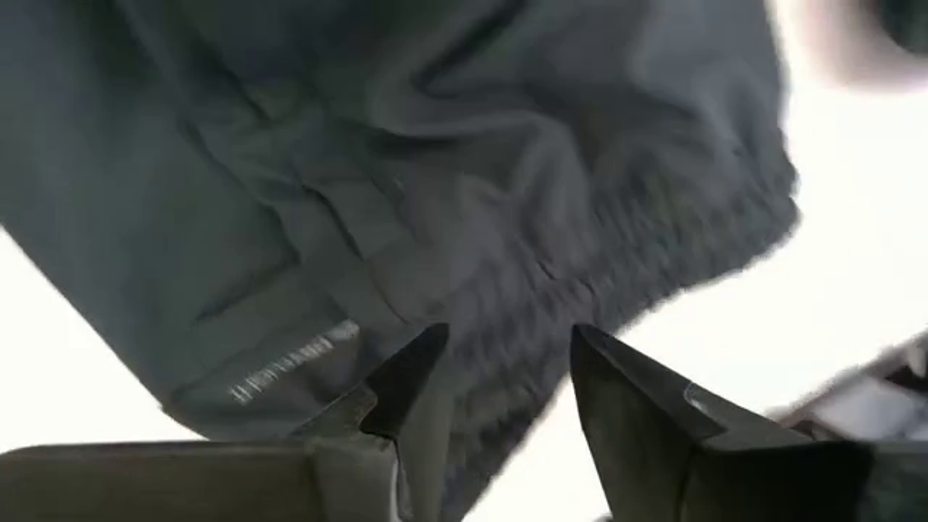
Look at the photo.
[request] how much distance between gripper fingers and the elastic waistband seen at column 624, row 247
Use metres. Answer in a sentence.
[reply] Measured from the fingertips, the elastic waistband seen at column 624, row 247 is 0.123 meters away.
